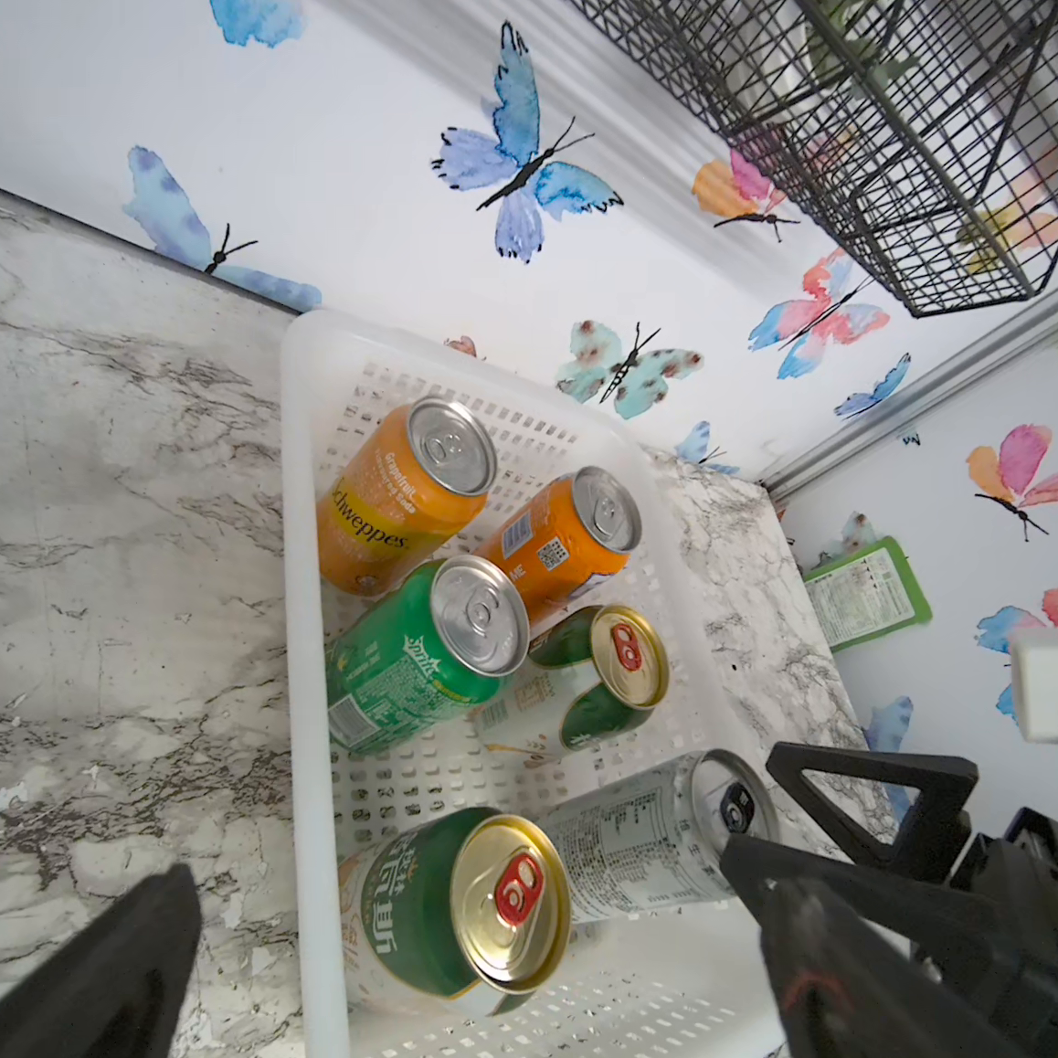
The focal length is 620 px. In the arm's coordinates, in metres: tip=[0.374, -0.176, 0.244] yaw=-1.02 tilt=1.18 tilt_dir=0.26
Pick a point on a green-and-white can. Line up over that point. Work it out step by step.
Green-and-white can: at (455, 896)
Going straight down, the gripper lands at: (157, 980)
Gap right in the image ≈ 0.060 m
Gap up in the image ≈ 0.018 m
Image right, in the arm's axes = (cos(yaw), sin(yaw)) = (cos(-1.02), sin(-1.02)) = (0.523, -0.852)
Image up, in the arm's axes = (-sin(yaw), cos(yaw)) = (0.852, 0.523)
Move = gap right × image right + gap up × image up = 0.060 × (0.523, -0.852) + 0.018 × (0.852, 0.523) = (0.047, -0.042) m
Goal = tip + move = (0.374, -0.176) + (0.047, -0.042) = (0.421, -0.218) m
Distance to move = √(0.047² + (-0.042)²) = 0.063 m
Lined up to begin with (within 0.02 m)? 0.063 ≥ 0.02, so no
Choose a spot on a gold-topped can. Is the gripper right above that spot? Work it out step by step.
Gold-topped can: at (589, 687)
Going straight down, the gripper lands at: (157, 980)
Gap right in the image ≈ 0.141 m
Gap up in the image ≈ 0.111 m
Image right, in the arm's axes = (cos(yaw), sin(yaw)) = (cos(-1.02), sin(-1.02)) = (0.523, -0.852)
Image up, in the arm's axes = (-sin(yaw), cos(yaw)) = (0.852, 0.523)
Move = gap right × image right + gap up × image up = 0.141 × (0.523, -0.852) + 0.111 × (0.852, 0.523) = (0.168, -0.062) m
Goal = tip + move = (0.374, -0.176) + (0.168, -0.062) = (0.542, -0.238) m
Distance to move = √(0.168² + (-0.062)²) = 0.179 m
Lined up (within 0.02 m)? 0.179 ≥ 0.02, so no
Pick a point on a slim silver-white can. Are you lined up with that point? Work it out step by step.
Slim silver-white can: at (638, 835)
Going straight down, the gripper lands at: (157, 980)
Gap right in the image ≈ 0.154 m
Gap up in the image ≈ 0.048 m
Image right, in the arm's axes = (cos(yaw), sin(yaw)) = (cos(-1.02), sin(-1.02)) = (0.523, -0.852)
Image up, in the arm's axes = (-sin(yaw), cos(yaw)) = (0.852, 0.523)
Move = gap right × image right + gap up × image up = 0.154 × (0.523, -0.852) + 0.048 × (0.852, 0.523) = (0.121, -0.106) m
Goal = tip + move = (0.374, -0.176) + (0.121, -0.106) = (0.495, -0.282) m
Distance to move = √(0.121² + (-0.106)²) = 0.161 m
Lined up (within 0.02 m)? 0.161 ≥ 0.02, so no
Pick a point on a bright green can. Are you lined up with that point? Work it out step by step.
Bright green can: at (425, 656)
Going straight down, the gripper lands at: (157, 980)
Gap right in the image ≈ 0.051 m
Gap up in the image ≈ 0.102 m
Image right, in the arm's axes = (cos(yaw), sin(yaw)) = (cos(-1.02), sin(-1.02)) = (0.523, -0.852)
Image up, in the arm's axes = (-sin(yaw), cos(yaw)) = (0.852, 0.523)
Move = gap right × image right + gap up × image up = 0.051 × (0.523, -0.852) + 0.102 × (0.852, 0.523) = (0.114, 0.010) m
Goal = tip + move = (0.374, -0.176) + (0.114, 0.010) = (0.488, -0.166) m
Distance to move = √(0.114² + 0.010²) = 0.114 m
Lined up (within 0.02 m)? 0.114 ≥ 0.02, so no
